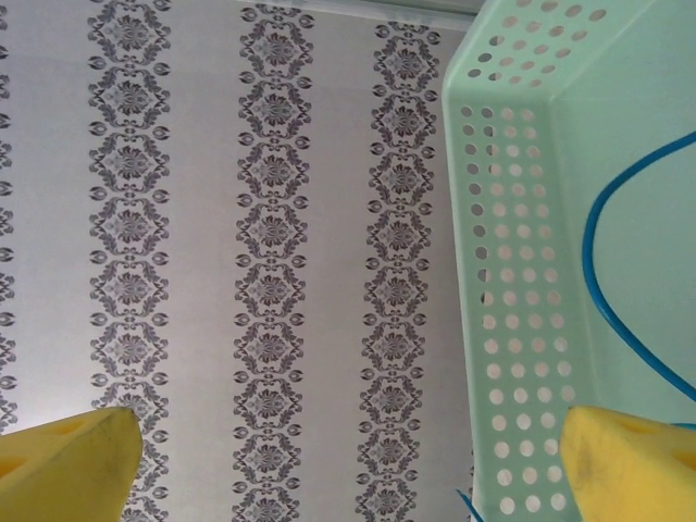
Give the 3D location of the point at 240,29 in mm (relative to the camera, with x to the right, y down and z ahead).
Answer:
(-104, -228, 410)

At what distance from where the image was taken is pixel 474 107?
0.981 feet

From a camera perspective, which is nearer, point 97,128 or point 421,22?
point 97,128

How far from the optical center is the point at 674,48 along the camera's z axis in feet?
0.702

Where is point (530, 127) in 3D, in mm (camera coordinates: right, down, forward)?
(128, -97, 300)

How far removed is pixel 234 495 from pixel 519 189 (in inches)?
16.05

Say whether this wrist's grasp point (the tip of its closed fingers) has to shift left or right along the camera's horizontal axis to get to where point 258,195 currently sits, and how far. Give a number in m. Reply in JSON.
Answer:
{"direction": "left", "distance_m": 0.090}

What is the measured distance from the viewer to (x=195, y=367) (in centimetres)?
42.9

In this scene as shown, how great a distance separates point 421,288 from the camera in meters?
0.466

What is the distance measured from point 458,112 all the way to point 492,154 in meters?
0.038

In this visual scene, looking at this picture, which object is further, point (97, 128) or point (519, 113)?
point (97, 128)

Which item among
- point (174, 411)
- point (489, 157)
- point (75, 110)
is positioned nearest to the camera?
point (489, 157)

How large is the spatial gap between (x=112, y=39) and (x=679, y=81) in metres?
0.438

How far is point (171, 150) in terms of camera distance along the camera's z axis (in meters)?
0.408

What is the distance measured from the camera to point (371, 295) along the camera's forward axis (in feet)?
1.496

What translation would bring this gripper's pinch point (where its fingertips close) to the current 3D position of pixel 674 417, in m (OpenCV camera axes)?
(0.162, 0.040, 0.118)

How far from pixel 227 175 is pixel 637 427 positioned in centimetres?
40.0

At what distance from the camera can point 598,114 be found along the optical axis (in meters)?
0.263

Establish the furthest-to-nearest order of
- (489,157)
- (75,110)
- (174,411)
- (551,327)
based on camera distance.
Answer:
(174,411) > (75,110) > (489,157) > (551,327)

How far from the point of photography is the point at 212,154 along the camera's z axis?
16.34 inches

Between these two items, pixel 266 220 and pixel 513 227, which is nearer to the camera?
pixel 513 227

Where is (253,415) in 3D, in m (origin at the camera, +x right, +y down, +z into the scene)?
(-0.098, 0.156, 0.444)

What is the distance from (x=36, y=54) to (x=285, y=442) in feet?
1.437

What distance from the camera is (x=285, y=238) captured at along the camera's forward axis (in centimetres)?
43.5

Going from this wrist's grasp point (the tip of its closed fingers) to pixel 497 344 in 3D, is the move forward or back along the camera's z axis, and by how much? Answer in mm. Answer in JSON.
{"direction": "forward", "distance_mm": 167}

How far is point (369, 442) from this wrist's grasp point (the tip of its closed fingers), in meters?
0.408
